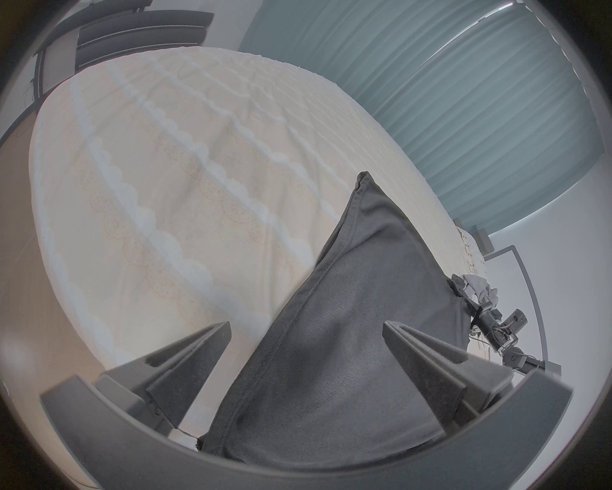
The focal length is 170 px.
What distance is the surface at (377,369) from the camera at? About 13.6 centimeters
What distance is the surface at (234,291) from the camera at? About 10.8 centimeters
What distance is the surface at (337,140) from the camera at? About 30.7 centimeters
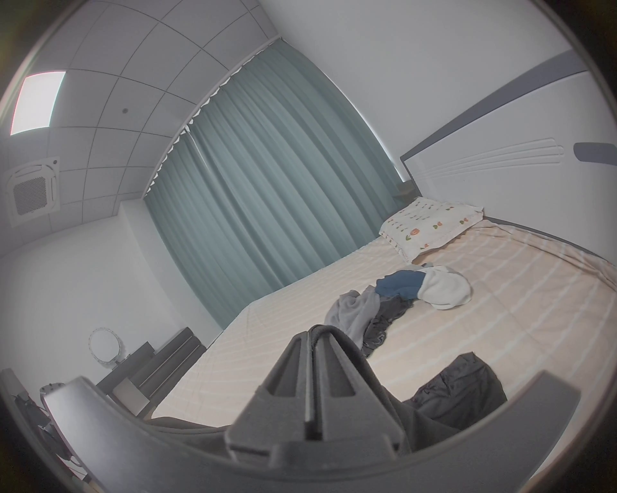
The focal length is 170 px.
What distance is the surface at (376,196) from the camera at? About 150.0 centimeters
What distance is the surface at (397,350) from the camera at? About 37.8 centimeters
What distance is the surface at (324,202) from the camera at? About 159.9 centimeters
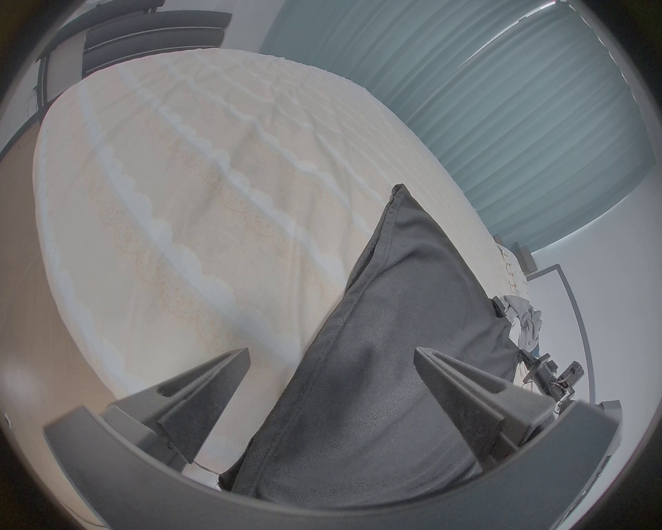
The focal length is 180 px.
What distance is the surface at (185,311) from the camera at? About 8.3 centimeters
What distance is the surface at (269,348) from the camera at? About 10.0 centimeters
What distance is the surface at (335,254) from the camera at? About 15.7 centimeters
